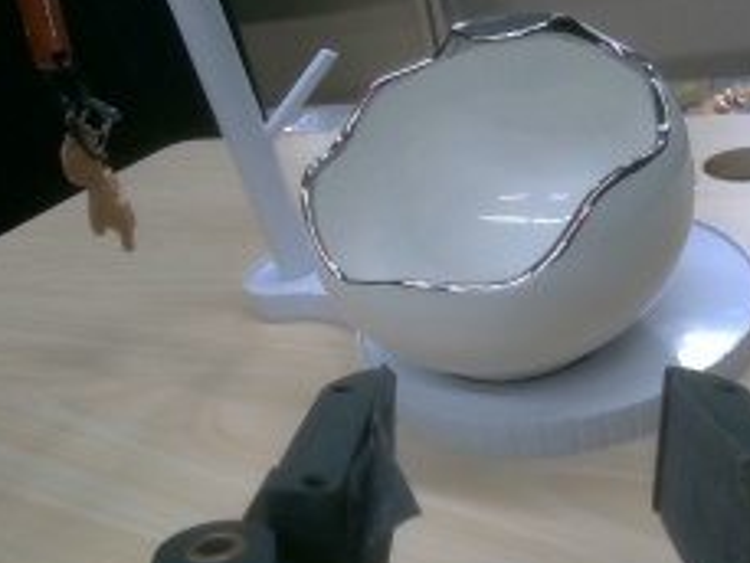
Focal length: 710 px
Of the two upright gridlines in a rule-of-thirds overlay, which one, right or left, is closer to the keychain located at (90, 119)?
left

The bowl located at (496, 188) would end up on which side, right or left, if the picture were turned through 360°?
right

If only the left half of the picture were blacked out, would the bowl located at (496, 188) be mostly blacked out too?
no

